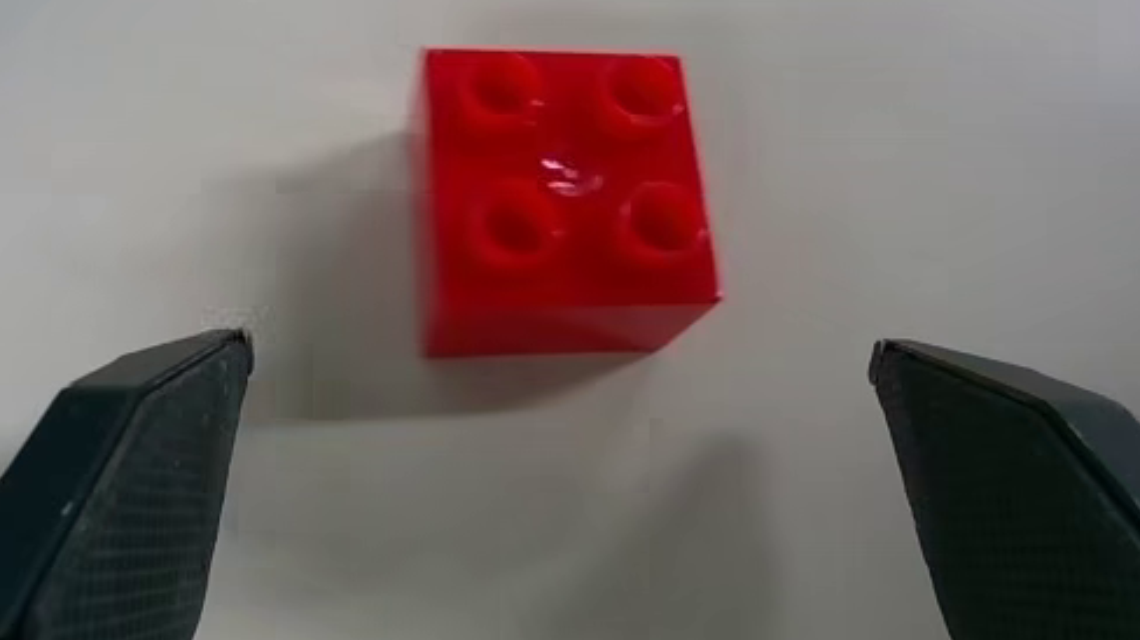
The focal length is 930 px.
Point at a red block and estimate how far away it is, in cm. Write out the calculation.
Position in the image: (561, 197)
Edges: (571, 52), (571, 353)
Span in pixels = 353 - 52 = 301 px
Physical span ≈ 3.4 cm
Depth = focal length · physical span / span in pixels = 930 · 3.4 / 301 = 10.5 cm
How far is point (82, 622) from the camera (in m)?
0.062
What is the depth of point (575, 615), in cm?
10.2
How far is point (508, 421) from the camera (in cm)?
10.9
